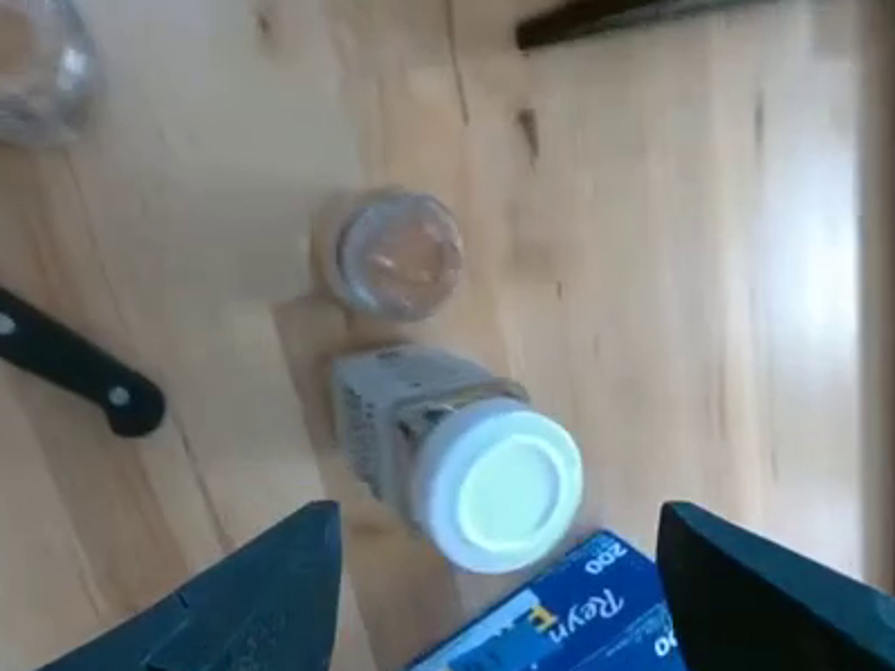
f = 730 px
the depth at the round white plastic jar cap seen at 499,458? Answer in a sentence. The distance between the lens and the round white plastic jar cap seen at 499,458 is 18.3 cm.
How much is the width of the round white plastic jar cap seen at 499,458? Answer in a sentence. Measured across, the round white plastic jar cap seen at 499,458 comes to 4.4 cm.
